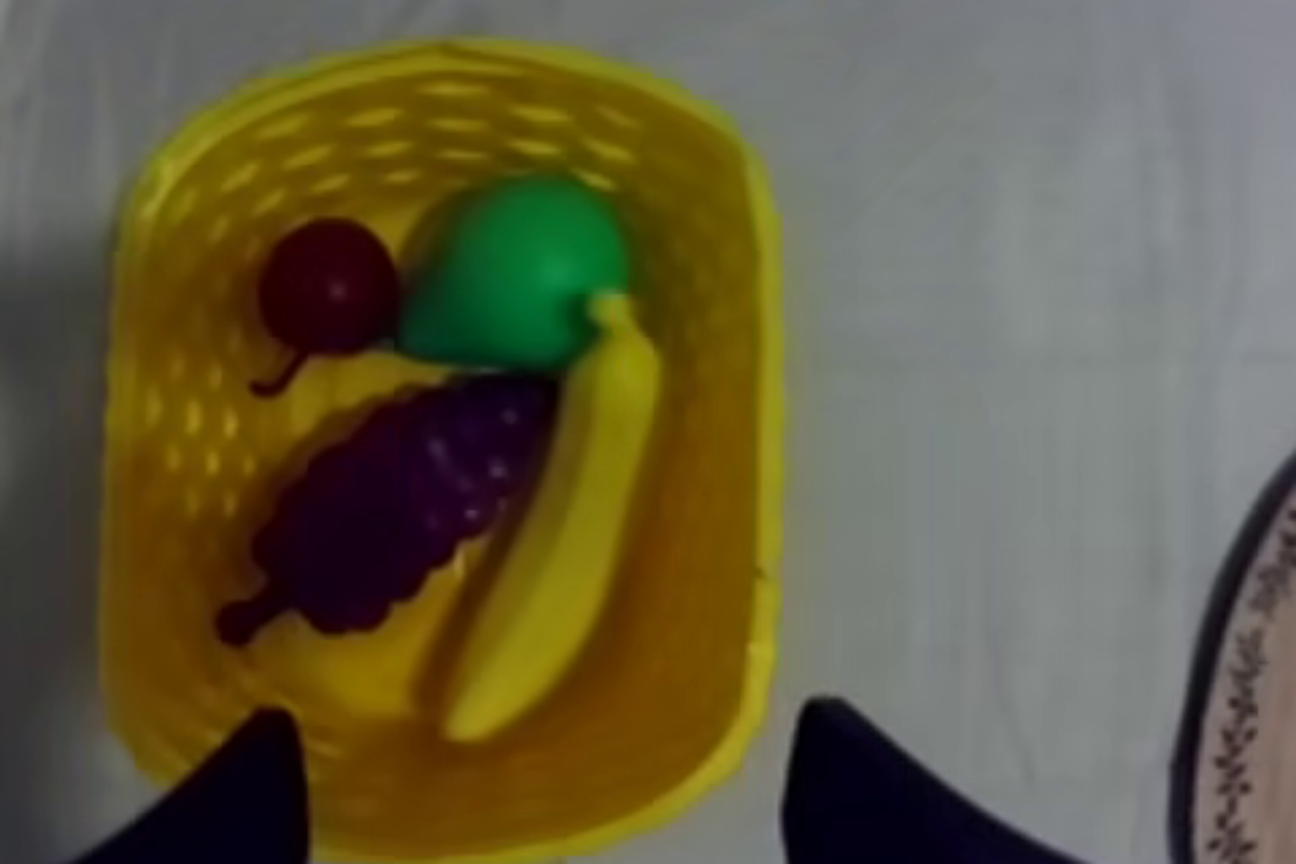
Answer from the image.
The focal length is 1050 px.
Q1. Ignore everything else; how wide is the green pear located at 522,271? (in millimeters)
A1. about 58 mm

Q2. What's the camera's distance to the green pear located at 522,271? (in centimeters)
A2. about 33.6 cm

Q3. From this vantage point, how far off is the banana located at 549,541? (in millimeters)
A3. about 336 mm

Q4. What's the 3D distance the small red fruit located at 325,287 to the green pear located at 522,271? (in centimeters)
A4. about 6.6 cm

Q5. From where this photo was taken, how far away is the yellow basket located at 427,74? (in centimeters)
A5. about 30.4 cm

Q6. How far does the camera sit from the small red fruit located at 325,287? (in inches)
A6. about 13.5 in

